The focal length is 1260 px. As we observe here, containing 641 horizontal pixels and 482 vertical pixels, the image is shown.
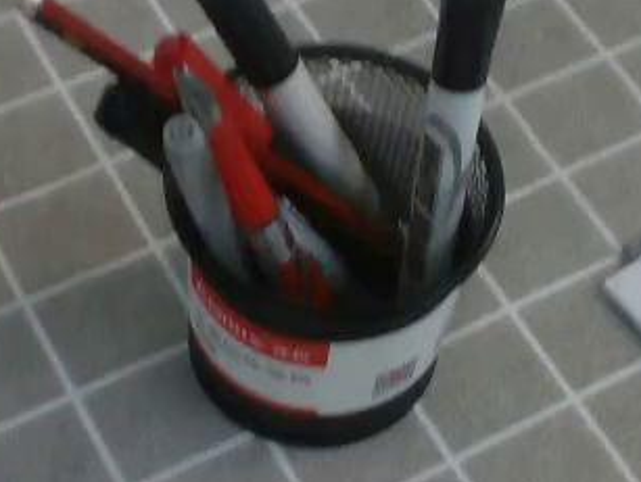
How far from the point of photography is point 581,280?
0.433 m

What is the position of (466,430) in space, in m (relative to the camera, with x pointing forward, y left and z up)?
(0.399, -0.046, -0.061)

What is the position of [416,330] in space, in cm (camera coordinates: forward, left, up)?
(34.0, -2.6, -2.4)

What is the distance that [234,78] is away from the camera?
0.332 meters

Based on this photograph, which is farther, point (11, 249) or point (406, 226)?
point (11, 249)

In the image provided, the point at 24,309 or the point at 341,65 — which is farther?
the point at 24,309

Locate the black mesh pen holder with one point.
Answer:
(322, 353)

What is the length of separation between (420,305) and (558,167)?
148 mm

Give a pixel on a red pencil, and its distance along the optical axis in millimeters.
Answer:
(67, 23), 285 millimeters

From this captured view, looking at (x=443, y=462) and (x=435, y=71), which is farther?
(x=443, y=462)

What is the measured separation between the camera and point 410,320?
32.9 centimetres

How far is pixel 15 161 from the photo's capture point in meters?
0.443

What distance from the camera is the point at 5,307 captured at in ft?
1.355

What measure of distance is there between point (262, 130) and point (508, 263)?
14.4 cm

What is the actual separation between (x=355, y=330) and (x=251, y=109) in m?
0.062

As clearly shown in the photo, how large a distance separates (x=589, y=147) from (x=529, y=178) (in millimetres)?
28

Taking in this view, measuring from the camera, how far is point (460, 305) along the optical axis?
424 mm

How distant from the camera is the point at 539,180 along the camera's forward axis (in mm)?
453

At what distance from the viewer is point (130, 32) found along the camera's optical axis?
477 millimetres
